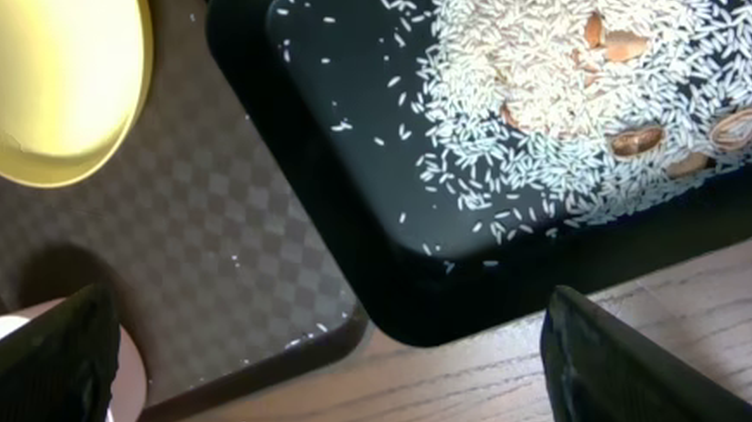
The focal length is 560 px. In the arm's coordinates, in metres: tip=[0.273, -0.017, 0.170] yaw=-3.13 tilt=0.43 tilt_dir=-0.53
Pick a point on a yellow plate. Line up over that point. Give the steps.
Yellow plate: at (26, 2)
Where the gripper would land: (467, 128)
Gap right in the picture ~ -0.264 m
Gap up in the picture ~ 0.057 m
Picture right, in the arm's axes = (cos(yaw), sin(yaw)) = (cos(-3.13), sin(-3.13)) = (-1.000, -0.012)
Picture up, in the arm's axes = (-sin(yaw), cos(yaw)) = (0.012, -1.000)
Move = gap right * picture right + gap up * picture up = -0.264 * (-1.000, -0.012) + 0.057 * (0.012, -1.000) = (0.265, -0.054) m
New position = tip + move = (0.273, -0.017) + (0.265, -0.054) = (0.538, -0.071) m
Length of the move = sqrt(0.265**2 + (-0.054)**2) = 0.270 m
Lined up before the move (within 0.02 m)? 0.270 >= 0.02, so no
